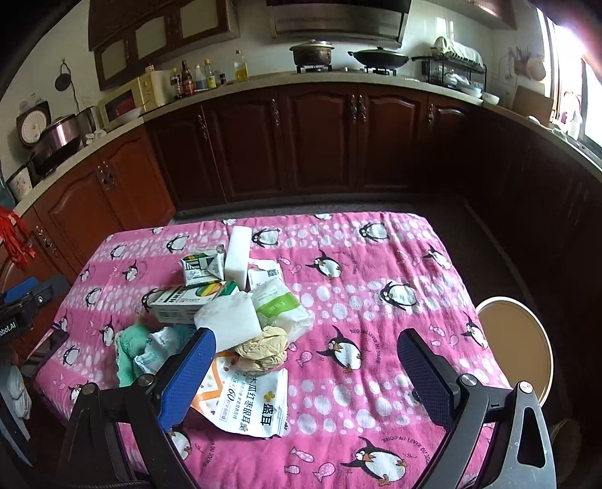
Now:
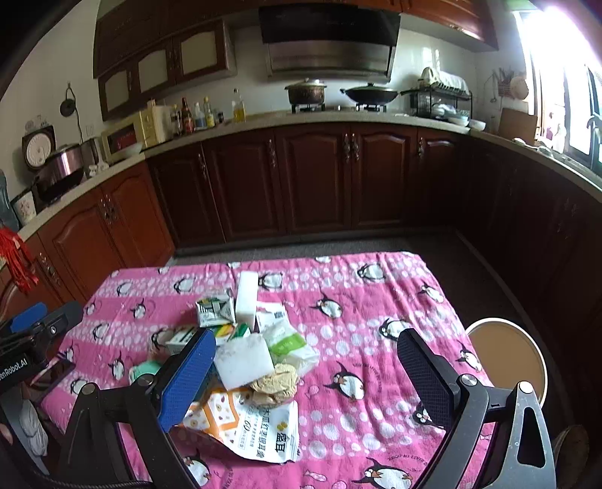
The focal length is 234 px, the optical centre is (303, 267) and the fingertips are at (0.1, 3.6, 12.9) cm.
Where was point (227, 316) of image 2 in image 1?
[215, 272]
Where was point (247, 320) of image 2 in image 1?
[237, 278]
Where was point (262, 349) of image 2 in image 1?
[247, 309]
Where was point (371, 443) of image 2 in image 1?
[366, 420]
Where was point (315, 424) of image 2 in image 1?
[305, 395]
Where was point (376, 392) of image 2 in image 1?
[374, 362]
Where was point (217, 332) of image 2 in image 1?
[204, 293]
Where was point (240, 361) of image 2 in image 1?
[223, 322]
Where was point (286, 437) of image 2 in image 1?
[273, 409]
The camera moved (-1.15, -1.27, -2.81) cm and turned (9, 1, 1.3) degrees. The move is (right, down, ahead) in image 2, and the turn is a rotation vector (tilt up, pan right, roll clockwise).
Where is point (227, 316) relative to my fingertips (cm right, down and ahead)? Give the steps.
Same point in image 1: (215, 272)
Lens distortion: small
Corrected for the turn = (215, 272) rotated by (-9, -1, -1.3) degrees = (209, 311)
Disparity in x = 209 - 227 = -18 px
Pixels from centre = 209 - 303 = -94 px
Depth = (focal length * move right - pixels from centre * move ahead) / disparity = (234 * (-1.15) - (-94) * (-2.81)) / (-18) = (-269.1 - 264.14) / (-18) = -533.24 / (-18) = 29.6 cm
Right of the camera: about -10.1 cm
Down from the camera: about 6.6 cm
Offset = (right, down, depth) - fingertips = (-10.1, 6.6, 29.6) - (0.1, 3.6, 12.9) = (-10.2, 3.0, 16.7) cm
Between the fingers? no
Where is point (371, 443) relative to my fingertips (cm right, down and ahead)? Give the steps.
Same point in image 1: (366, 420)
Lens distortion: too large to triangulate
Estimated depth: about 19.7 cm
Right of the camera: about 7.7 cm
Down from the camera: about 19.8 cm
Offset = (right, down, depth) - fingertips = (7.7, 19.8, 19.7) - (0.1, 3.6, 12.9) = (7.6, 16.2, 6.8) cm
Between the fingers? no
